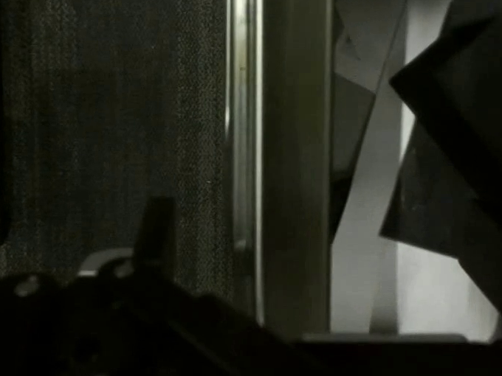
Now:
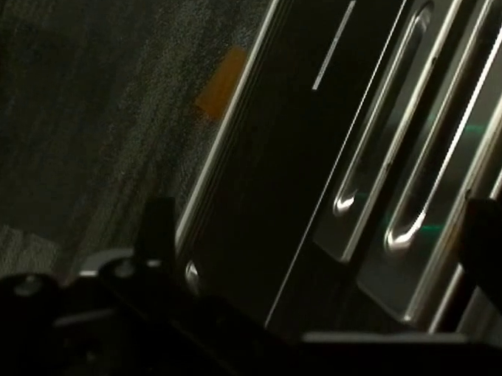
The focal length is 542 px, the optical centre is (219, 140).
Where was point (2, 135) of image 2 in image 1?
[80, 189]
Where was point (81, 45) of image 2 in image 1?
[117, 71]
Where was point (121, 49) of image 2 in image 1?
[157, 57]
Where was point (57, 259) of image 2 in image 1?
hidden
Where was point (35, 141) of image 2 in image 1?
[113, 183]
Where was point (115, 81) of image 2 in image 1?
[164, 92]
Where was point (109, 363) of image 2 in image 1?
on the gripper
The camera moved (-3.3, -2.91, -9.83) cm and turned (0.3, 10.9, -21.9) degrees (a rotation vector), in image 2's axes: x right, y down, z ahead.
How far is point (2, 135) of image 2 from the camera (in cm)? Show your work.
Same point in image 1: (80, 189)
Lens distortion: small
Corrected for the turn = (80, 189) rotated by (-0.3, -10.9, 21.9) degrees = (-44, 116)
Shift in x = -44 - 2 = -46 px
Pixels from centre = -44 - 219 = -263 px
Depth = (focal length · move right - pixels from centre · move ahead) / shift = (542 · (-3.3) - (-263) · (-9.83)) / (-46) = (-1788.6 - 2585.29) / (-46) = -4373.89 / (-46) = 95.1 cm
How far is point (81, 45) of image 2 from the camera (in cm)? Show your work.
Same point in image 1: (117, 71)
Lens distortion: small
Corrected for the turn = (117, 71) rotated by (-0.3, -10.9, 21.9) degrees = (43, 16)
Shift in x = 43 - 81 = -38 px
Pixels from centre = 43 - 219 = -176 px
Depth = (focal length · move right - pixels from centre · move ahead) / shift = (542 · (-3.3) - (-176) · (-9.83)) / (-38) = (-1788.6 - 1730.08) / (-38) = -3518.68 / (-38) = 92.6 cm
